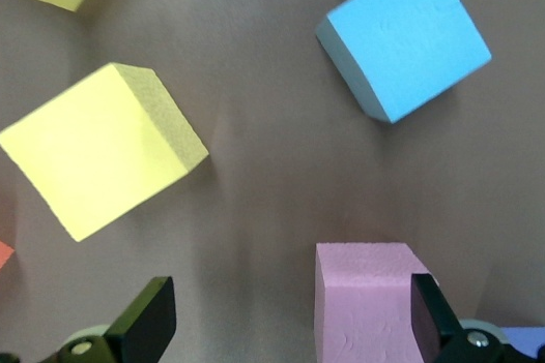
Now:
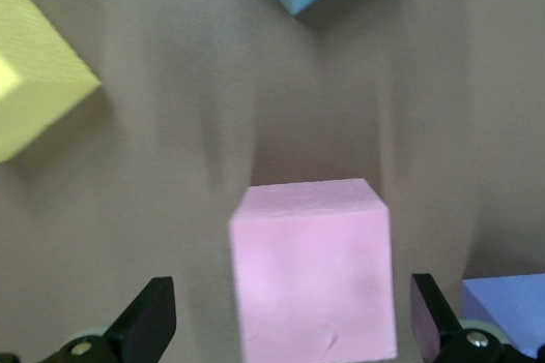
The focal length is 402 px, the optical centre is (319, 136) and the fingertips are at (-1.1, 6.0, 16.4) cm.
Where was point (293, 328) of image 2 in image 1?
out of view
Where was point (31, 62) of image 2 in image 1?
[184, 151]
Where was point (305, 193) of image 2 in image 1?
[367, 257]
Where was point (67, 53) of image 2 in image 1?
[190, 130]
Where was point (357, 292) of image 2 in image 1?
[408, 342]
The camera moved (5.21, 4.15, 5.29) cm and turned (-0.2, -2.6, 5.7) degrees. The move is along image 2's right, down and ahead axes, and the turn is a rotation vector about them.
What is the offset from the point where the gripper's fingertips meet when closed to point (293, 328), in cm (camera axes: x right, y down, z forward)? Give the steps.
In image 1: out of view, so can't triangulate
Depth by eye ≈ 15.3 cm
Right of the camera = (x − centre x) × depth ÷ focal length = (293 − 319) × 15.3 ÷ 402 = -1.0 cm
Down from the camera = (y − centre y) × depth ÷ focal length = (328 − 136) × 15.3 ÷ 402 = 7.3 cm
From the fingertips = (right, down, depth) − fingertips = (-1.0, 7.3, 15.3) − (-1.1, 6.0, 16.4) = (0.1, 1.3, -1.1) cm
If I closed now, would that point be between the fingertips? maybe
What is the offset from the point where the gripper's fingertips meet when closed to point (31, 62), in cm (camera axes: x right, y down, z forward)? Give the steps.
In image 1: (184, 151)
Lens distortion: small
With the camera's turn undone = (184, 151) rotated by (0.2, 2.6, -5.7) degrees = (206, 162)
Disparity in x = 206 − 31 = 175 px
Pixels from centre = 206 − 319 = -113 px
Depth = (focal length × move right − pixels from centre × move ahead) ÷ disparity = (402 × 5.21 − (-113) × 5.29) ÷ 175 = (2094.42 − (-597.77)) ÷ 175 = 2692.19 ÷ 175 = 15.4 cm
Right of the camera ≈ -11.2 cm
Down from the camera ≈ -2.9 cm
From the fingertips = (right, down, depth) − fingertips = (-11.2, -2.9, 15.4) − (-1.1, 6.0, 16.4) = (-10.1, -8.9, -1.0) cm
If I closed now, would that point be between the fingertips? no
